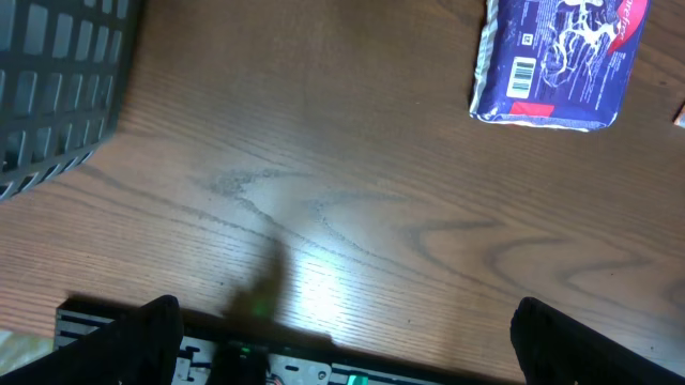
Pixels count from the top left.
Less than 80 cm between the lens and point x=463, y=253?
yes
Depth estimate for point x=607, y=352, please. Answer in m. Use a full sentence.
In this image, the depth of point x=607, y=352 is roughly 0.06 m.
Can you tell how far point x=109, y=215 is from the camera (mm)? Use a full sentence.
The estimated depth of point x=109, y=215 from the camera is 355 mm.
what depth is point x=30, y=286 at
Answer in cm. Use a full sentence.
The estimated depth of point x=30, y=286 from the camera is 37 cm.
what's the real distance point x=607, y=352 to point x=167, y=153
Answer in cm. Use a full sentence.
The actual distance between point x=607, y=352 and point x=167, y=153 is close to 37 cm.
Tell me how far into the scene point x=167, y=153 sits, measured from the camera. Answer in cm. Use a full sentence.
In this image, the depth of point x=167, y=153 is roughly 34 cm.
